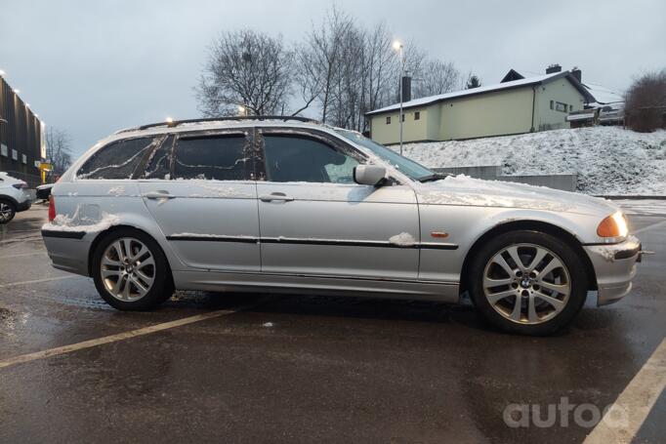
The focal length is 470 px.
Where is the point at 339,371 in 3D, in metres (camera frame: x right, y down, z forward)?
(0.04, 0.95, 3.00)

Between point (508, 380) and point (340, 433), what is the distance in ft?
3.82

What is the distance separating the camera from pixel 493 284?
353 cm

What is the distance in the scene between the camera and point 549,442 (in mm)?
2184

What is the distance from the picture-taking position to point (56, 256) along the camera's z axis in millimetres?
4574

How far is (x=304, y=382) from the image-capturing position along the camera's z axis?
2855 millimetres

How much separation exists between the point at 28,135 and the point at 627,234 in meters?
69.1

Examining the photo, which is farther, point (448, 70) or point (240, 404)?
point (448, 70)

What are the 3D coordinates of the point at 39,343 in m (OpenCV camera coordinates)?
(-2.19, 0.91, 3.54)

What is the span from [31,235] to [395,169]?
31.2 ft

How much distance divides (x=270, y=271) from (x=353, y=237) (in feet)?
2.60

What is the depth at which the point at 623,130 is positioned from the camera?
29125 millimetres

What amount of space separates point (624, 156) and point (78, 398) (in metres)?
30.6

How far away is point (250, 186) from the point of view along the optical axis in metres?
4.02

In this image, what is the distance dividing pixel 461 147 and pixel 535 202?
32569 mm

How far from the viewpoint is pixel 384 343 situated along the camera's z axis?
346cm

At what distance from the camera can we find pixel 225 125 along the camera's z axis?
4355 millimetres

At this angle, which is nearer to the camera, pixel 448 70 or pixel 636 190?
pixel 636 190

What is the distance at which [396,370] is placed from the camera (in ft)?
9.86

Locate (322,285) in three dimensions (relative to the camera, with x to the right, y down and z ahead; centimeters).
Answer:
(-8, 52, 387)

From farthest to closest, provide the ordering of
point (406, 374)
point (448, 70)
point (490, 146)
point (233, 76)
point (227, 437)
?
point (448, 70) > point (233, 76) > point (490, 146) > point (406, 374) > point (227, 437)

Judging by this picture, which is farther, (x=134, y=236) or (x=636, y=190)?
(x=636, y=190)

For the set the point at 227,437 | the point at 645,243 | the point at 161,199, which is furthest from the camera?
the point at 645,243
